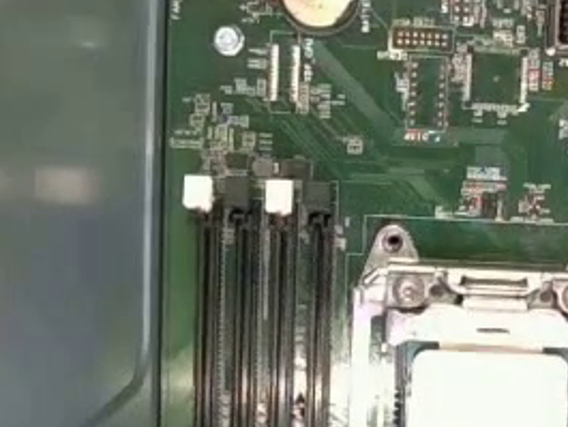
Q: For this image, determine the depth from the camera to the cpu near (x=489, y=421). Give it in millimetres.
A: 227mm
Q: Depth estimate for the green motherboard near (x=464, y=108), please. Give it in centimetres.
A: 23cm
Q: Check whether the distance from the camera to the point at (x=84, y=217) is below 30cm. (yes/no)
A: Yes
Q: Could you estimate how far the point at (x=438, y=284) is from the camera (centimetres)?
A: 23cm
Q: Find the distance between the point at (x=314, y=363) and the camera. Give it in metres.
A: 0.24m
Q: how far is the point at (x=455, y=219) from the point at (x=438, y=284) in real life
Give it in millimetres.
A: 19mm
